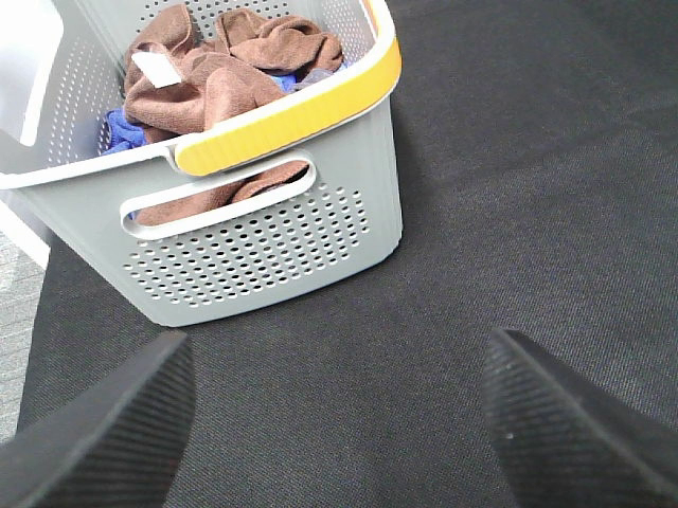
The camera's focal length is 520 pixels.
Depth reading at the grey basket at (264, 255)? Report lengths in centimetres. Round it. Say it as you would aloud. Thirty-eight centimetres
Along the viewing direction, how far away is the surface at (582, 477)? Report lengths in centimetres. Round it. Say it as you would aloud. Eight centimetres
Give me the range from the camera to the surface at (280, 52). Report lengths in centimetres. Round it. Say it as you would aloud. Fifty-three centimetres
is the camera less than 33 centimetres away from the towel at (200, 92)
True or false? False
